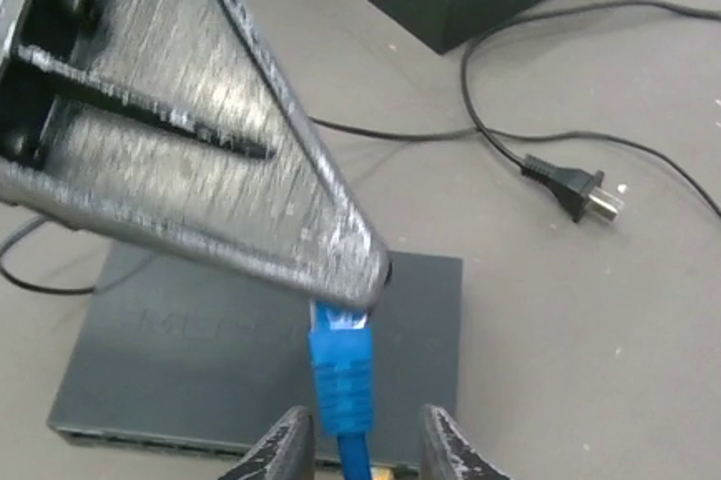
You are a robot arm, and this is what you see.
The left/right displacement of the blue plastic plug at (343, 369) relative to the tool tip is 0.5 centimeters left.
